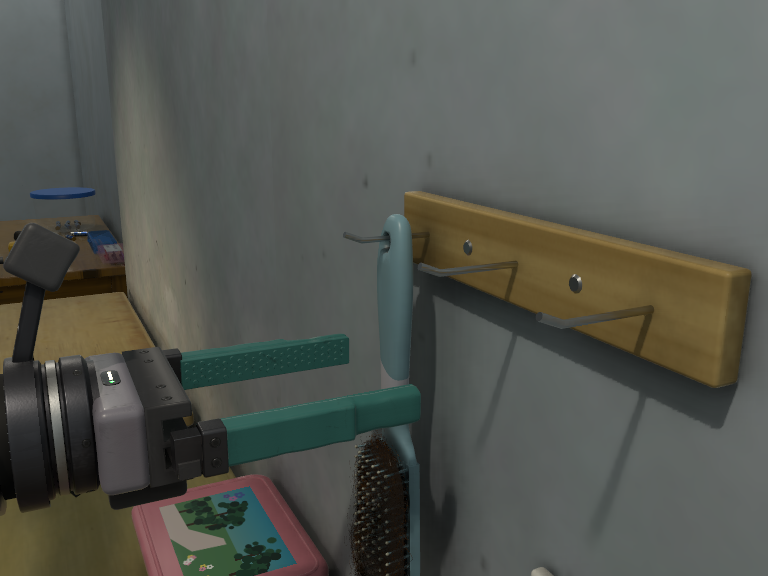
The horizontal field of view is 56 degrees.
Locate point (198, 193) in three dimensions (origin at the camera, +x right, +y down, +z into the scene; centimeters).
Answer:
(-24.6, -12.5, 96.4)

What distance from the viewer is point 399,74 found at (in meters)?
0.433

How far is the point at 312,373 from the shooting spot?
2.080 feet

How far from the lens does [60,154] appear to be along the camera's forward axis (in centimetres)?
334.7

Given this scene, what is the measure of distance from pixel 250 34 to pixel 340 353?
38.4 centimetres

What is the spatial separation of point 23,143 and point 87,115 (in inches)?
25.54

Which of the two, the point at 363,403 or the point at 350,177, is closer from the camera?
the point at 363,403

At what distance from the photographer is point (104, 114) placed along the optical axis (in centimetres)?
229.5

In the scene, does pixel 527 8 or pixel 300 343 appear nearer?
pixel 527 8

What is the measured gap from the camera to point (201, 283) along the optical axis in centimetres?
101.2

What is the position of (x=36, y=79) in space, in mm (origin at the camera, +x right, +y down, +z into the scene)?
(-1546, -928, 3235)

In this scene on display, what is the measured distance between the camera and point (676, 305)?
0.250m

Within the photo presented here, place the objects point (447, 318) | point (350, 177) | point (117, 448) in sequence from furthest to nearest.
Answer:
point (350, 177) > point (447, 318) > point (117, 448)

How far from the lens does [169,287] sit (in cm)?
125.6

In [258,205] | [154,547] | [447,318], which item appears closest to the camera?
[447,318]

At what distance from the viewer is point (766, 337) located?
0.766 ft

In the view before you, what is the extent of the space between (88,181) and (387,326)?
305.3 cm

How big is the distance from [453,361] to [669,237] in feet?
0.568

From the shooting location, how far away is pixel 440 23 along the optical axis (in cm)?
38.6

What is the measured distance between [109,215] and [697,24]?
2.498 meters

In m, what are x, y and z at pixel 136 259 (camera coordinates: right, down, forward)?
(-0.547, -0.063, 1.607)

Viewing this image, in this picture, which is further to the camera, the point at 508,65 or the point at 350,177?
the point at 350,177

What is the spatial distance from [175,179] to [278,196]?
0.492 metres
